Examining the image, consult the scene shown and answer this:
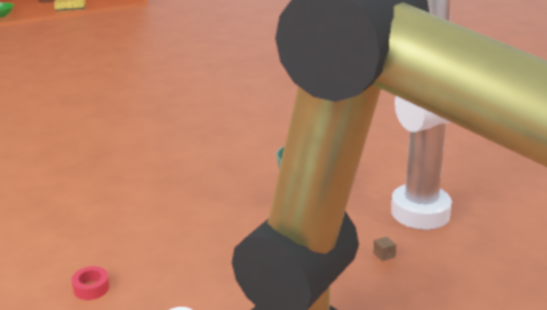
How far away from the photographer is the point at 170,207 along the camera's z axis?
1137 mm

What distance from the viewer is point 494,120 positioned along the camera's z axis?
1.828 ft

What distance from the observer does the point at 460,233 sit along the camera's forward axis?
1.078 metres

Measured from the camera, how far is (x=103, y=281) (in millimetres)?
934

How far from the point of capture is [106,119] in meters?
1.449
